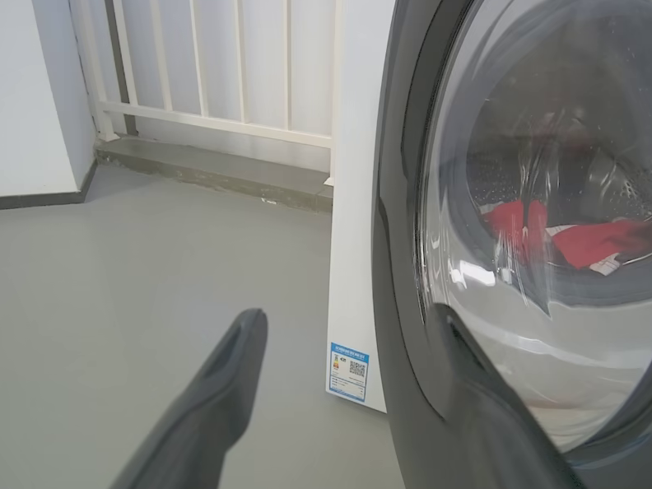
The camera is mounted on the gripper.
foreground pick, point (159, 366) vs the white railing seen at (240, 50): Point (159, 366).
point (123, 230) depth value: 124.0cm.
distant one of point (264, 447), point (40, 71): Point (40, 71).
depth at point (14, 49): 115.0cm.
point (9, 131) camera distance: 124.2cm.
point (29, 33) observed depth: 113.8cm.
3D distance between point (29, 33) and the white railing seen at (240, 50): 57.5cm.
